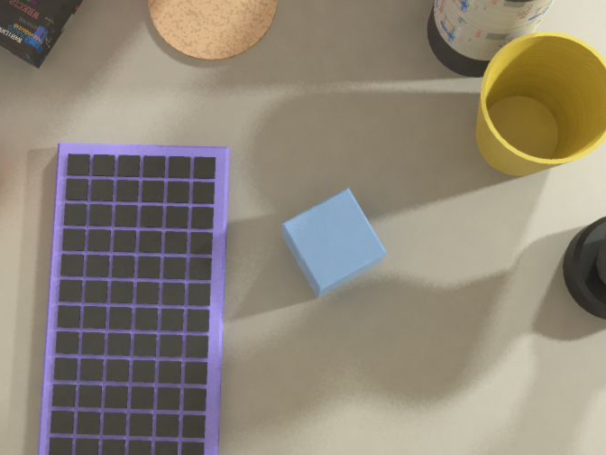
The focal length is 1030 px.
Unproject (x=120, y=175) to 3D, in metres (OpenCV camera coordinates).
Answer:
(-0.136, -0.039, 0.763)

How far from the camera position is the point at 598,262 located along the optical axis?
0.732 metres

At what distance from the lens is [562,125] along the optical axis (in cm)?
77.7

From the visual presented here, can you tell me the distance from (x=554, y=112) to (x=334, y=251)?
0.682 feet

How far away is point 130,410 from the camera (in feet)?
2.417

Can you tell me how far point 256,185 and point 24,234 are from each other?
18.0 cm

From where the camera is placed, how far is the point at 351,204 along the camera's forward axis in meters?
0.723

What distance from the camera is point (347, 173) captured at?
0.782 m

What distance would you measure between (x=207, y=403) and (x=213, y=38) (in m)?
0.279

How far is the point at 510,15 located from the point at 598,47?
161 millimetres

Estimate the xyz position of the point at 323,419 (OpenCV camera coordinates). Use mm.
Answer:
(15, 140, 751)

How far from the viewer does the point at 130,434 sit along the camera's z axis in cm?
73.1

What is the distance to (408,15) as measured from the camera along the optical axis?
0.804m

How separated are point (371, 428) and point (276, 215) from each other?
0.173 m

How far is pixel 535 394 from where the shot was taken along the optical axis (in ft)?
2.480

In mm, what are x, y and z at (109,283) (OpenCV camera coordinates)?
(-143, 42, 752)

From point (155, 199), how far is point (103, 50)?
0.132m

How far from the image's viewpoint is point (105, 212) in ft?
2.487
